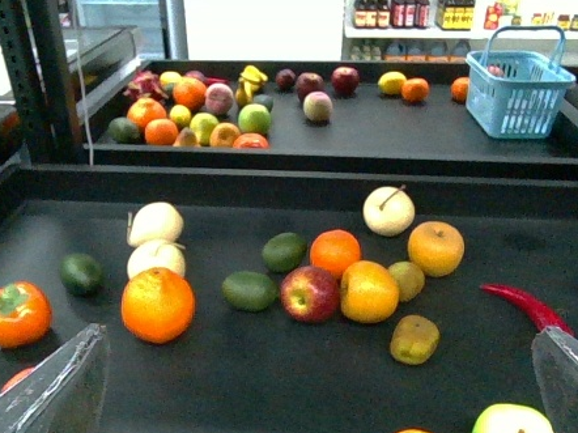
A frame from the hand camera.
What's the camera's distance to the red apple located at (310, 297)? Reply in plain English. Depth: 71.0cm.
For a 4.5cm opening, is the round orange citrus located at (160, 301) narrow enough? No.
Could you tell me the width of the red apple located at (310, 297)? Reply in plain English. About 8.1cm across.
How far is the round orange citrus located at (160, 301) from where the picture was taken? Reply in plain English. Looks like 66.7cm.
